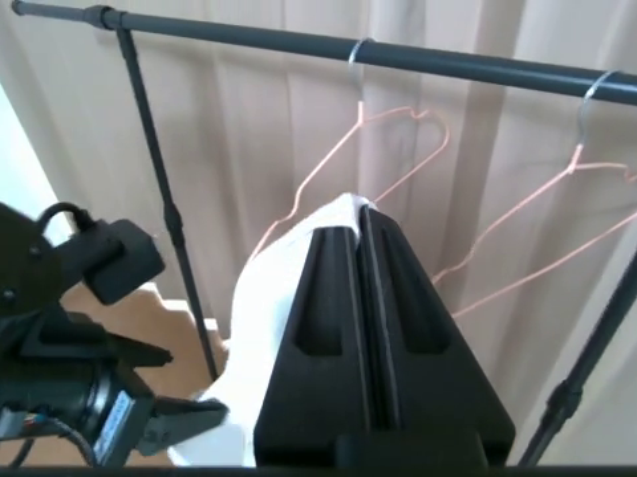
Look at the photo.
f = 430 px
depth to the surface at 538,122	61.3 cm.
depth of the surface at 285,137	91.5 cm.
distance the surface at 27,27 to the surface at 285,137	82.5 cm.
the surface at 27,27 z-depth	114.9 cm.
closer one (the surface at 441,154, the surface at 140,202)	The surface at 441,154.
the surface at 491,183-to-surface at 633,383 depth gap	13.1 cm.
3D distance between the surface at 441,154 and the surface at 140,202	102.4 cm.
